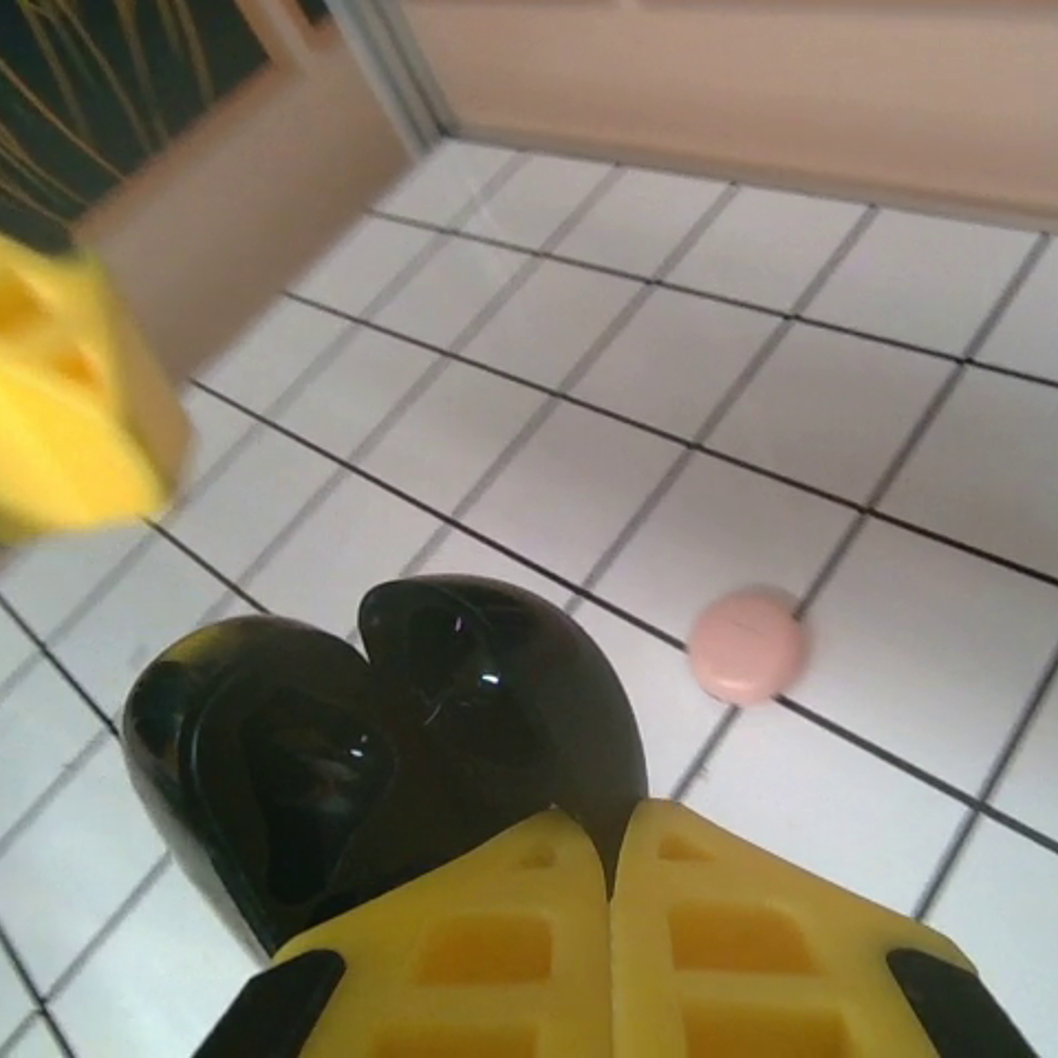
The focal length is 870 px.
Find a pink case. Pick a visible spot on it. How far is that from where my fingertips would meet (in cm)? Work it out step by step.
Where the fingertips would meet: at (611, 859), depth ≈ 9.3 cm
Pink case: at (746, 644), depth ≈ 36.7 cm
Forward = object depth − fingertip depth = 36.7 − 9.3 = 27.4 cm
Right of the fingertips ≈ 6.3 cm
Down from the fingertips ≈ 1.0 cm
Distance = √(forward² + right² + down²) = √(27.4² + 6.3² + 1.0²) = 28.1 cm
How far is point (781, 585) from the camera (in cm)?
39.8
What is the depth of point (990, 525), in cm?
38.0
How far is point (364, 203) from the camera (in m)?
0.73
